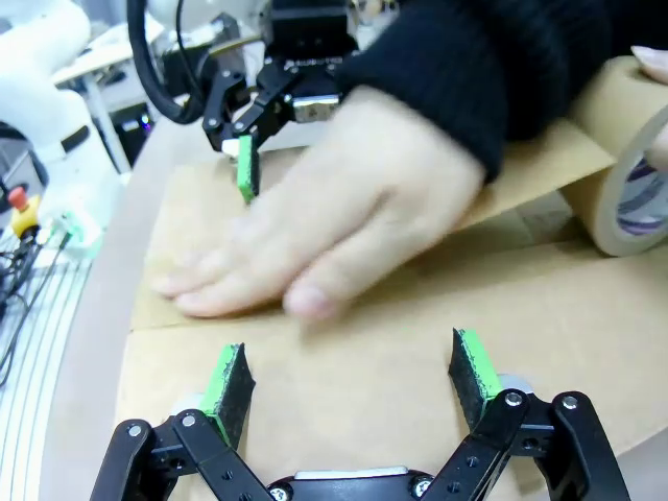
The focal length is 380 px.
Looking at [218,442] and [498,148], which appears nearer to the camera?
[218,442]

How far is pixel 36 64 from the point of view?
0.349 m

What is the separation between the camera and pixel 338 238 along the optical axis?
0.503 ft

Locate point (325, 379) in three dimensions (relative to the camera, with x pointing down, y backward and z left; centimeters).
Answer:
(4.7, -14.4, 0.4)

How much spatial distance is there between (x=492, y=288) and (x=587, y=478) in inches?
4.88

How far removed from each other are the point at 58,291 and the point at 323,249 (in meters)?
0.580

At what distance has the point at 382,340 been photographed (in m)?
0.158

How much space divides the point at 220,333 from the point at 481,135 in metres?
0.145

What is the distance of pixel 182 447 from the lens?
0.290ft

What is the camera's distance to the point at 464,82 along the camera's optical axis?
13.7 cm

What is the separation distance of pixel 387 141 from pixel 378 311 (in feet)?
0.256

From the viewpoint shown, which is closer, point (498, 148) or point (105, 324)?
point (498, 148)

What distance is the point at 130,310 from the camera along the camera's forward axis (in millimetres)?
316

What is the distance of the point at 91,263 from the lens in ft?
1.771

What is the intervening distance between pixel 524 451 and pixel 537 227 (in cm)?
15.6

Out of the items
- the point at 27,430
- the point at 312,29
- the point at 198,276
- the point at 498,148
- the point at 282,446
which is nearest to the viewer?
the point at 282,446

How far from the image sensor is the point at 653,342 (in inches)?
5.28

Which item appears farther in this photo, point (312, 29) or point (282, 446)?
point (312, 29)

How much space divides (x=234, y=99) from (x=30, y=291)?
55.2cm

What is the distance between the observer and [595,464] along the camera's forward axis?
65 mm

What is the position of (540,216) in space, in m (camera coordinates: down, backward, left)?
(-0.026, -0.214, -0.128)

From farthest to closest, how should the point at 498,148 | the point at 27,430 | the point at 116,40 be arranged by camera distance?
the point at 116,40 > the point at 27,430 > the point at 498,148

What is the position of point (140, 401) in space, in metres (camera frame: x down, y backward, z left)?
(0.061, -0.141, 0.083)
